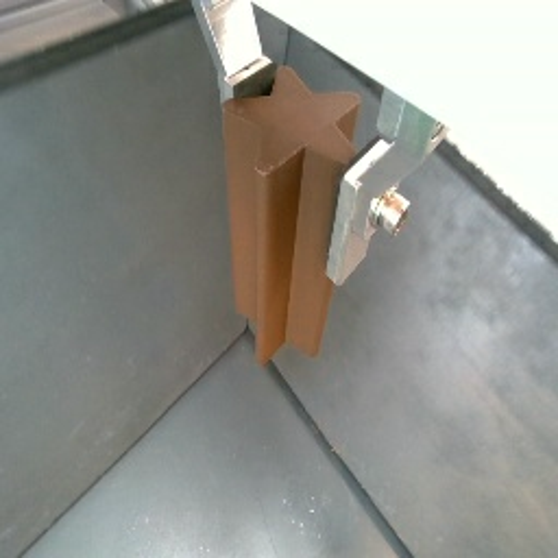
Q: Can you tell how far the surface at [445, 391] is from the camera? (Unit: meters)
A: 0.270 m
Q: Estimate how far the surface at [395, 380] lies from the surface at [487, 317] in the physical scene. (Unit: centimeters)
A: 7.9 cm
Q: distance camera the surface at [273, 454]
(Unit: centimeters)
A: 30.7 cm
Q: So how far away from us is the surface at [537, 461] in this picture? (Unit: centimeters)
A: 24.7 cm
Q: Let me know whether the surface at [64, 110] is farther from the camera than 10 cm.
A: Yes
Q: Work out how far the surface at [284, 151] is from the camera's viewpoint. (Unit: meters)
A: 0.120 m
